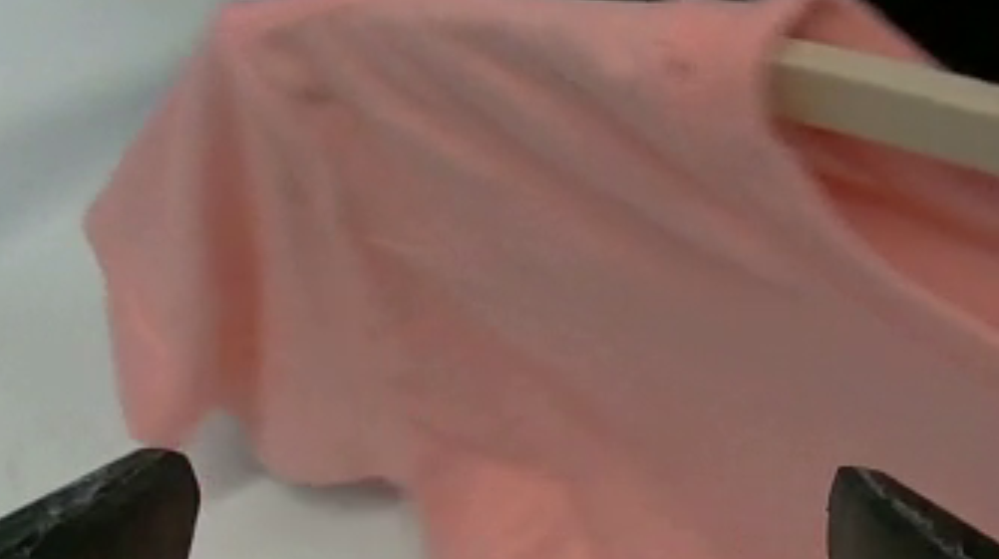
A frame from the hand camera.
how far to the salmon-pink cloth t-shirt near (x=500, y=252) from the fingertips 0.160 m
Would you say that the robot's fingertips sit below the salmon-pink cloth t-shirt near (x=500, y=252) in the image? yes
